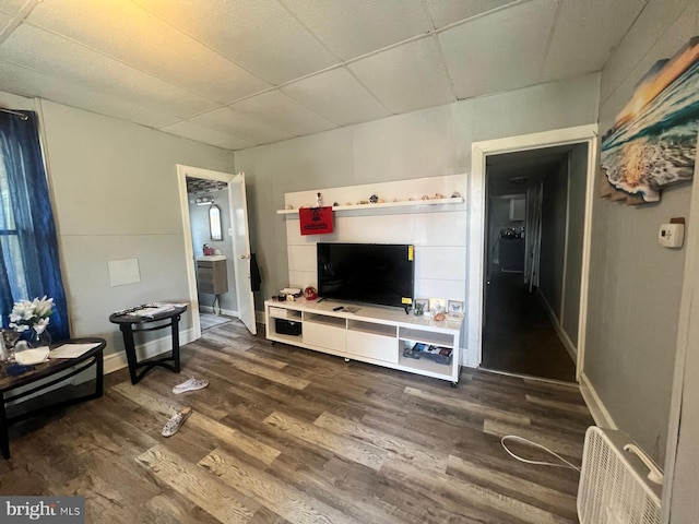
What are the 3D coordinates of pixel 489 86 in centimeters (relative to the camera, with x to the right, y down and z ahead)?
(113, -141, 214)

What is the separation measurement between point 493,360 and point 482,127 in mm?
2228

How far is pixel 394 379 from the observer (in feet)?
7.88

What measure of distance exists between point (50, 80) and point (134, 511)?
2850 millimetres

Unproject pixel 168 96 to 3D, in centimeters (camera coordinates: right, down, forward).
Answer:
(-152, -139, 223)

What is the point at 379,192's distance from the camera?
2793 millimetres

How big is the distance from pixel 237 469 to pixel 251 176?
3.30 m

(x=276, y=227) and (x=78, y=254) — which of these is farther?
(x=276, y=227)

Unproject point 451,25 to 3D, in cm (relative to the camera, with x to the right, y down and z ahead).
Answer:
(58, -134, 150)

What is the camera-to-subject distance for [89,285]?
250 cm

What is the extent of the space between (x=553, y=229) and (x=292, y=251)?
3.91 meters

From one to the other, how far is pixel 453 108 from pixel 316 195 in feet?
5.45

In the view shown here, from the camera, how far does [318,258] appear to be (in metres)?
3.06

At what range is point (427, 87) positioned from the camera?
215 centimetres

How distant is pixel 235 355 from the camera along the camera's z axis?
116 inches

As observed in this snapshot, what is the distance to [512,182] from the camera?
5.31 meters

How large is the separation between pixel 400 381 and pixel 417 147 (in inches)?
86.8

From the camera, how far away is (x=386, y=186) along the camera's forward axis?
108 inches

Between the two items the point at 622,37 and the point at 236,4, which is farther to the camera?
the point at 622,37

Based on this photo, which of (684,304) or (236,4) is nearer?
(684,304)

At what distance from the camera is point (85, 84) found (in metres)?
2.00

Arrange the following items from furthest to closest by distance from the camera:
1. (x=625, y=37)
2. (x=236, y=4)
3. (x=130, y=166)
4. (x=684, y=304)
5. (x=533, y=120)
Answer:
(x=130, y=166)
(x=533, y=120)
(x=625, y=37)
(x=236, y=4)
(x=684, y=304)

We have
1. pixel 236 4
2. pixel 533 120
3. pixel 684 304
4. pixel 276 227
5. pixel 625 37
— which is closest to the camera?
pixel 684 304
